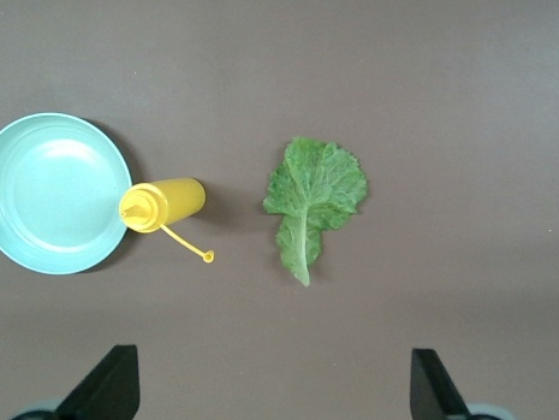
To shrink the gap between the leaf and the yellow squeeze bottle at 155,205, which way in the picture should the leaf be slid, right or left?
Answer:
left
To slide the yellow squeeze bottle at 155,205 away from the centre of the photo, which side of it should you push on, right or left?
Answer:
right
